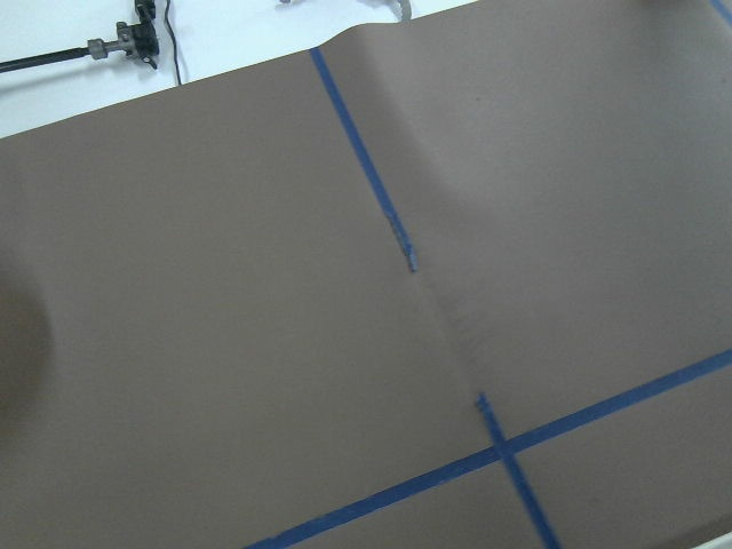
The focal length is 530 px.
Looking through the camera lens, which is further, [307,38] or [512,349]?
[307,38]

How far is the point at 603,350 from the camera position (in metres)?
0.391

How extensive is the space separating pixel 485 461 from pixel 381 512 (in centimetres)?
7.8

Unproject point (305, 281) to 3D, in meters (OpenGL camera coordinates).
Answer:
(-0.048, -0.003, -0.419)

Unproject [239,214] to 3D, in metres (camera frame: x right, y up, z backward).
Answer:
(-0.106, 0.053, -0.444)

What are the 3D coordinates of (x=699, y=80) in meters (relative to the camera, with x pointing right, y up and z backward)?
(0.306, 0.181, -0.486)

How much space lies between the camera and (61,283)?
16.68 inches

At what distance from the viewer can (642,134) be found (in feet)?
1.523

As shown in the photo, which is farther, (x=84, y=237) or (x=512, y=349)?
(x=84, y=237)

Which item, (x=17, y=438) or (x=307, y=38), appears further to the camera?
(x=307, y=38)

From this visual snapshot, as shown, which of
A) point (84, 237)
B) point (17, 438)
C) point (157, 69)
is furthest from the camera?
point (157, 69)

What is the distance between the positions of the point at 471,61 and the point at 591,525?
0.400 meters

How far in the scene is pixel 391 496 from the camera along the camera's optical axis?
35.7cm

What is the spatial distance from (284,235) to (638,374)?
28.8 centimetres

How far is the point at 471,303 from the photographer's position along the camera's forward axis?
1.338ft

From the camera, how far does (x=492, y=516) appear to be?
35.0cm

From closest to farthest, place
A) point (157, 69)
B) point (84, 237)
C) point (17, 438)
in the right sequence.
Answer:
point (17, 438)
point (84, 237)
point (157, 69)

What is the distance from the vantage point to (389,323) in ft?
1.325

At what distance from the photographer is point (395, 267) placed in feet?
1.383

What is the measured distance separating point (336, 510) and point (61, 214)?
330mm

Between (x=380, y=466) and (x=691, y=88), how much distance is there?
1.419ft

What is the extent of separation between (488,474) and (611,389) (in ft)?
0.354

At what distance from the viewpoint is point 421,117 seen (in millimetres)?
477
